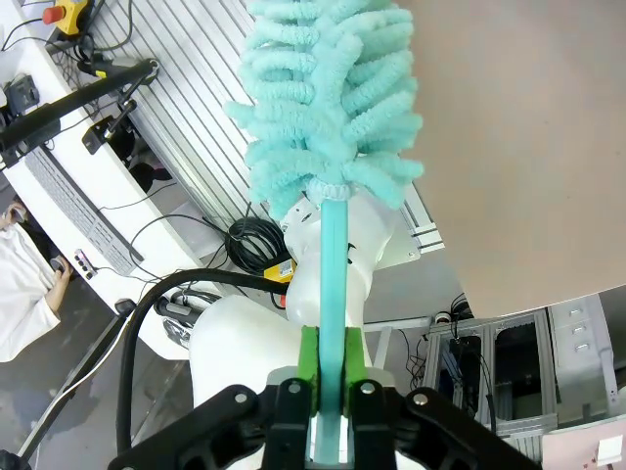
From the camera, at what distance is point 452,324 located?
1.60 meters

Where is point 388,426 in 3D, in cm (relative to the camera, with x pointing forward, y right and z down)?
(8.5, 2.1, 4.9)

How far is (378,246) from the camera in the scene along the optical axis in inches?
21.98

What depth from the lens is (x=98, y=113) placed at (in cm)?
59.9

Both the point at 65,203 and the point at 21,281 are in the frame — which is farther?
the point at 21,281

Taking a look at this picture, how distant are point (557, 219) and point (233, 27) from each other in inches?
21.81

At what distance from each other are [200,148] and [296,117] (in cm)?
62.3

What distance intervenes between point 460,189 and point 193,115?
49.8cm

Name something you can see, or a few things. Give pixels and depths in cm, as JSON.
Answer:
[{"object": "duster", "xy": [328, 98], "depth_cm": 10.3}]

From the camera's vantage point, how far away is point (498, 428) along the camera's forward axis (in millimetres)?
1056

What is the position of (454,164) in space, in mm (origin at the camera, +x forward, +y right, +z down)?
(382, 166, -91)

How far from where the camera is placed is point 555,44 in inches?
10.04

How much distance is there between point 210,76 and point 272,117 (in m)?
0.55

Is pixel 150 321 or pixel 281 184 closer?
pixel 281 184

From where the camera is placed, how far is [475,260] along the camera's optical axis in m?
0.45

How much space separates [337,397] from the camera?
0.384 ft

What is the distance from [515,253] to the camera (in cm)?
42.1

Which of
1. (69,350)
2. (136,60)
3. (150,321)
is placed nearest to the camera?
(136,60)
